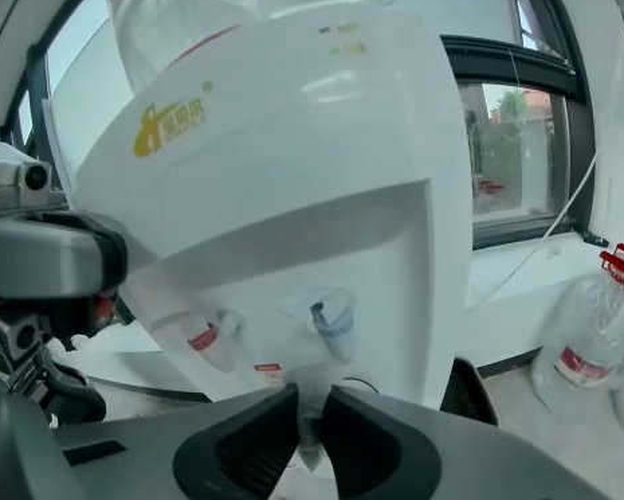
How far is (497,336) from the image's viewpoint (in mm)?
497

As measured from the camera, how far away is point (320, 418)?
0.085 meters

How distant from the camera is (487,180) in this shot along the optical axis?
0.977 metres

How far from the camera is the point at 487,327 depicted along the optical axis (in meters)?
0.488

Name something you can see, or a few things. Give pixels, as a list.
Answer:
- white water dispenser (279, 183)
- blue tap (330, 316)

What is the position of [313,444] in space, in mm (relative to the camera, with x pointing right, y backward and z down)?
(1, -81, 106)

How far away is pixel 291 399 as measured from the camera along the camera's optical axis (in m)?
0.085

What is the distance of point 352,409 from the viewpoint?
2.69 inches

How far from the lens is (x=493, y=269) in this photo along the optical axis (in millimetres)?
579

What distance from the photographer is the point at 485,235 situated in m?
0.708
